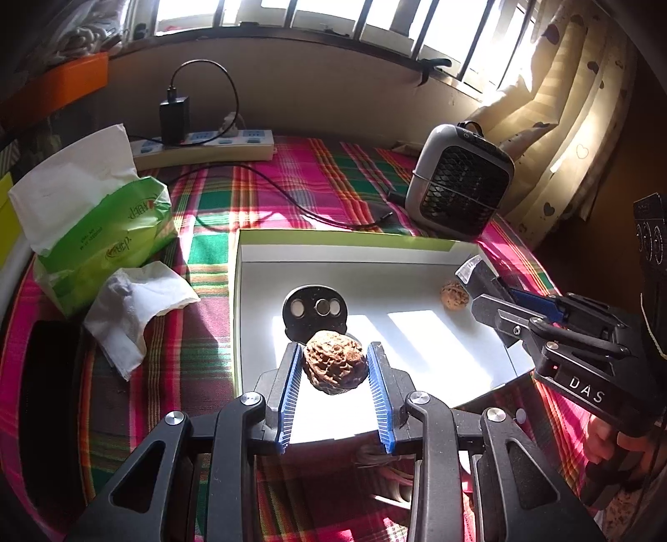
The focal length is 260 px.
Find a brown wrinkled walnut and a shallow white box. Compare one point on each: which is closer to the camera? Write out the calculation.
Brown wrinkled walnut: pixel (334, 362), depth ~ 10.6 cm
Shallow white box: pixel (390, 279), depth ~ 22.7 cm
Depths: 10.6 < 22.7
Answer: brown wrinkled walnut
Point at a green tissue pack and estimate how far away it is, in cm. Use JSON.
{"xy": [130, 224], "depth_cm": 15.3}
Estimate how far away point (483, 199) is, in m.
0.25
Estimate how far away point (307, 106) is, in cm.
41.9
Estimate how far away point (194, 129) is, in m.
0.38
